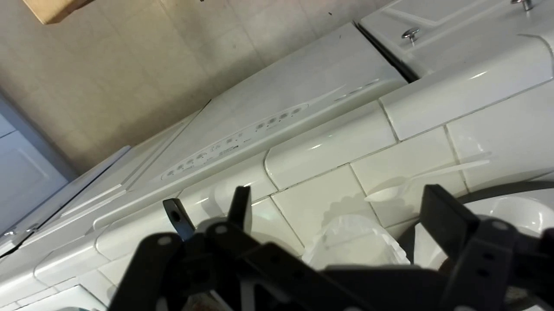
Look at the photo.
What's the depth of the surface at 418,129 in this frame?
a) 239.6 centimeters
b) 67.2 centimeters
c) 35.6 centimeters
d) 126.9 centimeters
c)

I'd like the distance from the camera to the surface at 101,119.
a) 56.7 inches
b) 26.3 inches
a)

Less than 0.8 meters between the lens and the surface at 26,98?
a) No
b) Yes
a)

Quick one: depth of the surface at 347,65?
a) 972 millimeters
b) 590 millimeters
b)

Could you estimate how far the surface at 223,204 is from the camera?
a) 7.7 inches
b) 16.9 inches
b)

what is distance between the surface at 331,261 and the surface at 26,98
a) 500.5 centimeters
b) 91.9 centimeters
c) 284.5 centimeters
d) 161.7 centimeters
d)

